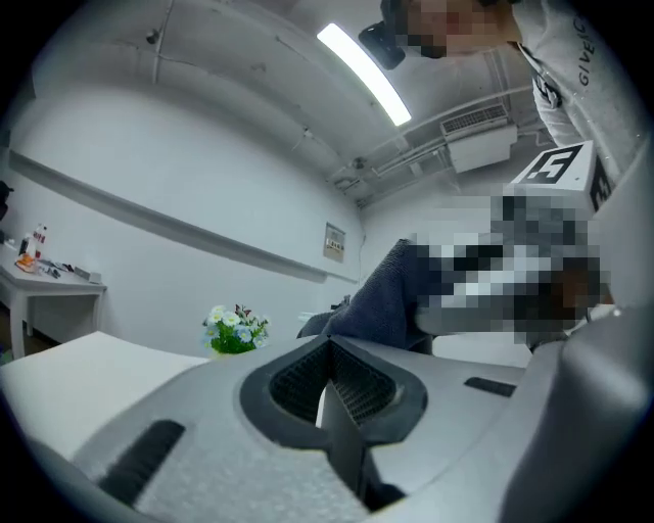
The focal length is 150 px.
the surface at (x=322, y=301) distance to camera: 219.1 cm
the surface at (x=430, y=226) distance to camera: 215.0 cm
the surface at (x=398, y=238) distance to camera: 251.5 cm
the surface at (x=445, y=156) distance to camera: 183.7 cm
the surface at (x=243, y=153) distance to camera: 153.4 cm
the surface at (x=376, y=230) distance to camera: 286.1 cm
